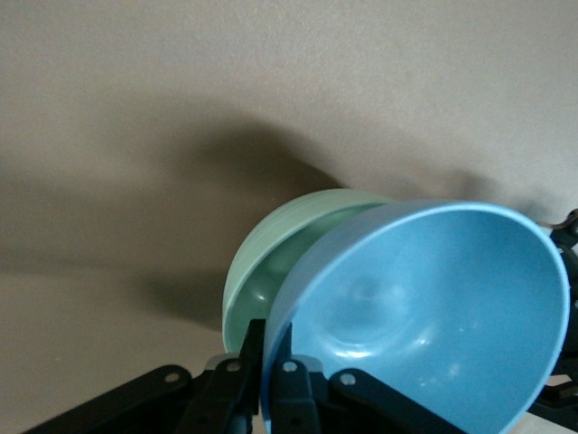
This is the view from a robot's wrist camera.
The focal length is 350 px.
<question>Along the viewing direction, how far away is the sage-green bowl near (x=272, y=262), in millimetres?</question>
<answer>178</answer>
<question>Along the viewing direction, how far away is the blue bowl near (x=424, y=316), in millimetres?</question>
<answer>170</answer>
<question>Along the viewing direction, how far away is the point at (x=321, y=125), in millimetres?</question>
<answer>199</answer>
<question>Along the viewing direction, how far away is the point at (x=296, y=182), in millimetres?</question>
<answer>211</answer>
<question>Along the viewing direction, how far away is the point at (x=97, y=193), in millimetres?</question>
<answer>174</answer>
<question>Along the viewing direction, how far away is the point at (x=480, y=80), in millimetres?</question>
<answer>222</answer>
